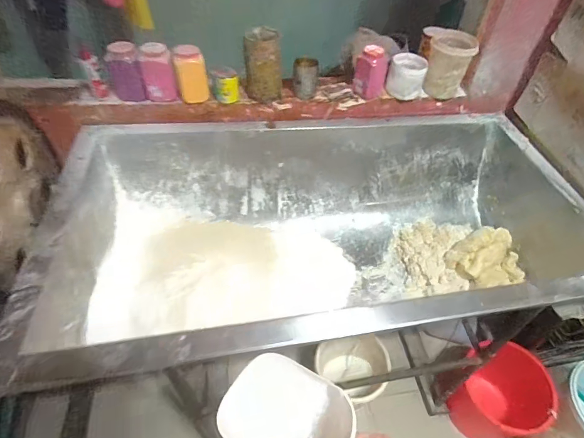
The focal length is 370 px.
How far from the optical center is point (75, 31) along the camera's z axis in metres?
1.70

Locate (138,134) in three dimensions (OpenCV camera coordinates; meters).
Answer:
(-0.416, -0.233, 1.064)

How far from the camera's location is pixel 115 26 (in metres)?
1.81

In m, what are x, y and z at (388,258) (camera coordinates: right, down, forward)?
(0.333, 0.134, 1.227)

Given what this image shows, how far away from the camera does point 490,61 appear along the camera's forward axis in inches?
43.64

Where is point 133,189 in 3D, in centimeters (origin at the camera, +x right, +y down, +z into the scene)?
(-46.7, -8.7, 115.7)

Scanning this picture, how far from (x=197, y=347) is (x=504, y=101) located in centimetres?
119.1

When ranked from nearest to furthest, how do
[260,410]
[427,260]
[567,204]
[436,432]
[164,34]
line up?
[260,410], [567,204], [427,260], [436,432], [164,34]

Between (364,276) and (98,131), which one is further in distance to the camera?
(364,276)

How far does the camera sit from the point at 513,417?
122.1cm

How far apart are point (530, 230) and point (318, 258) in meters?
0.69

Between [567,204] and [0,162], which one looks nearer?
[0,162]

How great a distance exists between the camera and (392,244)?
1.25m

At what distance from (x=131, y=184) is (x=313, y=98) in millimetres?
604

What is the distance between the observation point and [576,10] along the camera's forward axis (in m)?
0.91

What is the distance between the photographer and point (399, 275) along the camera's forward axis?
3.865ft

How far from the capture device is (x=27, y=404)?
1.16 meters

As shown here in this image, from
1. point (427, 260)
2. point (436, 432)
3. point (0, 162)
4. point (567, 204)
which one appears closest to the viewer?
point (0, 162)

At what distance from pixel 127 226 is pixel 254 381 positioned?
769mm

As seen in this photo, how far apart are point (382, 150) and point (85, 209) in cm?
85.8

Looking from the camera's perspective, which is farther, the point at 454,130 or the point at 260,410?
the point at 454,130

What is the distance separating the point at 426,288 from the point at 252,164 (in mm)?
671

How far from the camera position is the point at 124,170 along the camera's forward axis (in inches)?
44.06
